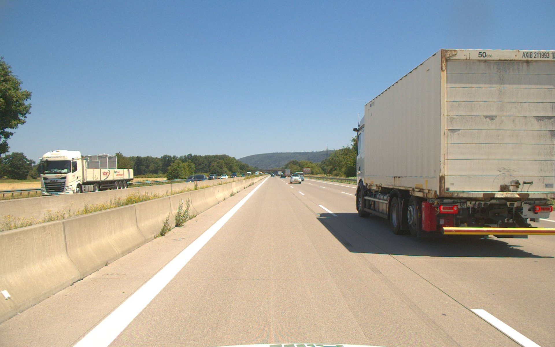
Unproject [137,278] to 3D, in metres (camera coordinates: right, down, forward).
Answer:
(-2.09, 1.48, 6.73)

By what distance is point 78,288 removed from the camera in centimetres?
612

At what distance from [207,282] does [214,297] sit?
90 cm

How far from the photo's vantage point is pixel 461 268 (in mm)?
7735

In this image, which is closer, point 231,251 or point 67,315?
point 67,315

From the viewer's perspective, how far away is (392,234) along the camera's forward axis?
12023mm

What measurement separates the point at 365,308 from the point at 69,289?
3.82 meters

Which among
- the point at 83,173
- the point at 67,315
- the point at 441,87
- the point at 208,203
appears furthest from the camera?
the point at 83,173

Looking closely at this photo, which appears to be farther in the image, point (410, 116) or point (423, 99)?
point (410, 116)

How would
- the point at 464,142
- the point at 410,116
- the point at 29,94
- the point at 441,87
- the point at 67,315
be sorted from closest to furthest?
the point at 67,315 → the point at 464,142 → the point at 441,87 → the point at 410,116 → the point at 29,94

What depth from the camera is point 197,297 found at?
5.83m

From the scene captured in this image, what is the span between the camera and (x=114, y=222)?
8.68 m

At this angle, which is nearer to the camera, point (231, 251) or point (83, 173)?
point (231, 251)

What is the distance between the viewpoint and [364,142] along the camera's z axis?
17081 mm

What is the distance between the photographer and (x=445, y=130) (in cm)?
873

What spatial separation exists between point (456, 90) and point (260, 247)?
482 cm

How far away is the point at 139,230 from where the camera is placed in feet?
33.3

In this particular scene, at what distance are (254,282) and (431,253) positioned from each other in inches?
166

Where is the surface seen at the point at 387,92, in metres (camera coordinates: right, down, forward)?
(3.01, -2.14, 13.32)

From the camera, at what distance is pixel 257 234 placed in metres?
11.8

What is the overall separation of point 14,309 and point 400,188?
9.71 meters

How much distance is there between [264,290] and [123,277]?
2222 mm

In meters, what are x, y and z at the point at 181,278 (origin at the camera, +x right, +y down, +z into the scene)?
(-1.50, 1.52, 6.94)
